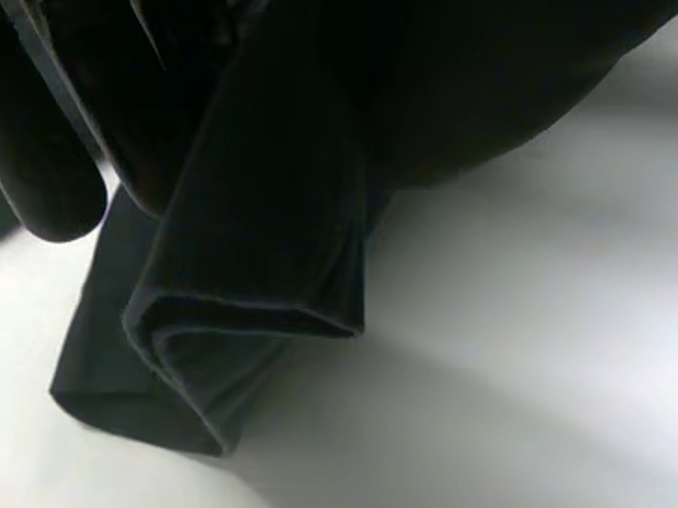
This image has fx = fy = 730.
Depth reading at pixel x=153, y=499?
a) 433 mm
b) 266 mm
c) 705 mm
d) 163 mm
b)
Distance of pixel x=27, y=287 relative to pixel x=49, y=259?
17 mm
What's the z-distance of pixel x=27, y=287 from the camera?
a) 708 mm
b) 335 mm
b)
How far from the camera would you say pixel x=339, y=361 is?
a) 384 mm
b) 275 mm
b)
Which is nearest the camera out of pixel x=401, y=495 and pixel x=49, y=259?
a) pixel x=49, y=259
b) pixel x=401, y=495
b)
how far pixel x=339, y=361 from pixel x=401, y=402
a) 13 mm
b) 27 mm
b)
How far is pixel x=516, y=227 to pixel x=401, y=495?
a) 108 mm
b) 155 mm
a)
is pixel x=516, y=227 closer than 640 mm to the camera
a) No
b) Yes
b)
